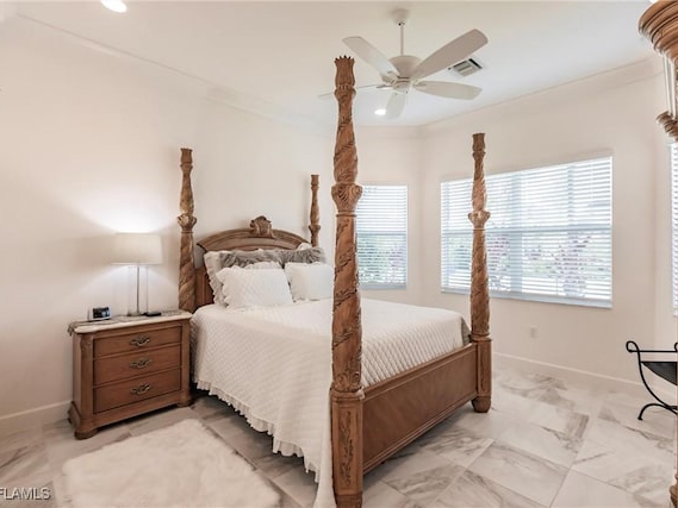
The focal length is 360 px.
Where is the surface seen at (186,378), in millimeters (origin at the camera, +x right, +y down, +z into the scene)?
(-1266, 1042, 3005)

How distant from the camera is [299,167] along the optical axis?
4528mm

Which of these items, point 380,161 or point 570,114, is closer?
point 570,114

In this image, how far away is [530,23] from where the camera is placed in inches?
98.7

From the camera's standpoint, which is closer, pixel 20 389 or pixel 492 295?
pixel 20 389

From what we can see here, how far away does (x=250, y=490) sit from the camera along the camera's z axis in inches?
76.9

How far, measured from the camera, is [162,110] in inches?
132

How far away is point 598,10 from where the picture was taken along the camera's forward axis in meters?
2.35

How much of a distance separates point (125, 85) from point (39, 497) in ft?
9.92

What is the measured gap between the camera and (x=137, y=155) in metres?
3.21

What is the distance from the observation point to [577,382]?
3.44 meters

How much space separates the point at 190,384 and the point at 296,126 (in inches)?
123

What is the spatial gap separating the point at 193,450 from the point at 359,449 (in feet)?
3.96

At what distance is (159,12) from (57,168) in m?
1.40

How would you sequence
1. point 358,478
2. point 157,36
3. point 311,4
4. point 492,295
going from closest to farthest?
point 358,478 → point 311,4 → point 157,36 → point 492,295

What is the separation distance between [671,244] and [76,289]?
4.88 m

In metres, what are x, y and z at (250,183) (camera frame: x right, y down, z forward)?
(-0.99, -0.79, 4.05)

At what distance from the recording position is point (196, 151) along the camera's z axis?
360 centimetres

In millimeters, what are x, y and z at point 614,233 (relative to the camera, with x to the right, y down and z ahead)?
(2572, -188, 3252)

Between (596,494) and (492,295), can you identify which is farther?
(492,295)

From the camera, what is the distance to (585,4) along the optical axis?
7.55 feet

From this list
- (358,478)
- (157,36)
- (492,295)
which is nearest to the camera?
(358,478)

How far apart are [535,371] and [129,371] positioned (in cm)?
383
